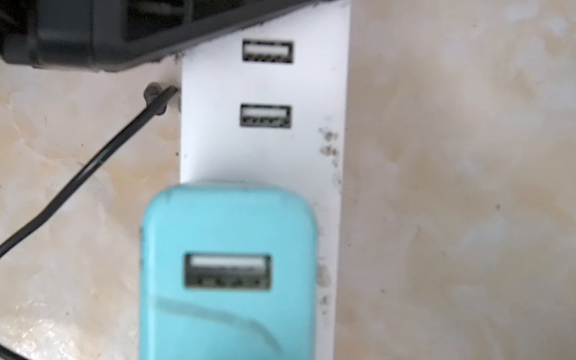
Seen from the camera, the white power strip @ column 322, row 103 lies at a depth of 4.4 inches.
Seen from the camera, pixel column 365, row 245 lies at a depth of 7.2 inches.
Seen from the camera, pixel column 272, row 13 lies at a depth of 3.9 inches.
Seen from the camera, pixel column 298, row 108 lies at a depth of 4.4 inches.
